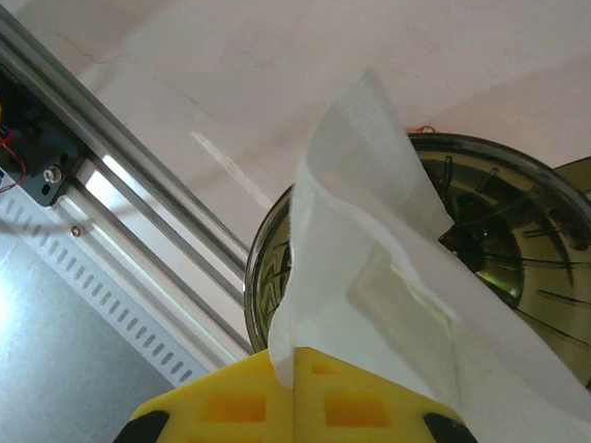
Depth of the spot at [98, 188] from the viewer? Report lengths in cm. Reply in plain English.
Answer: Close to 33.1cm.
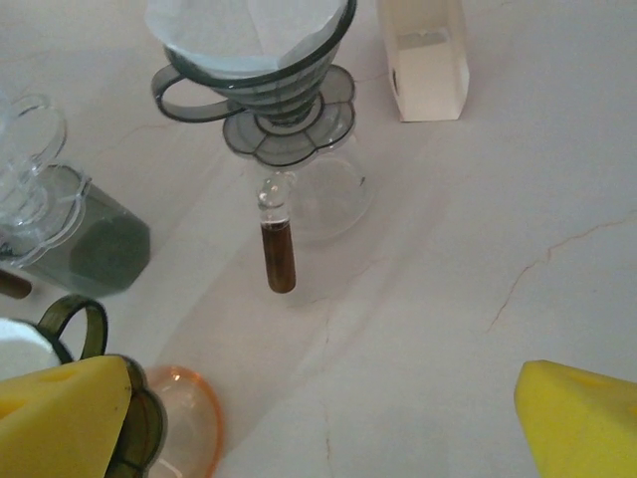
Depth of the spot at [250, 360] from the viewer? Report lengths in cm. Reply in plain English.
Answer: Close to 31.6cm.
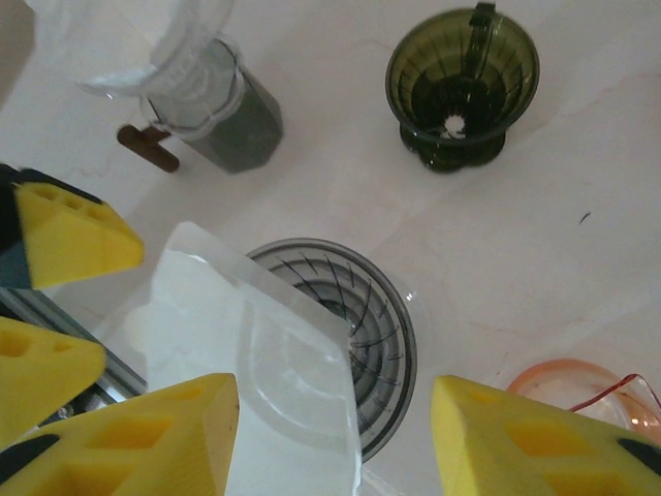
Depth of the spot at [476, 377] from the viewer? Report lengths in cm. Reply in plain English.
Answer: Close to 33.1cm.
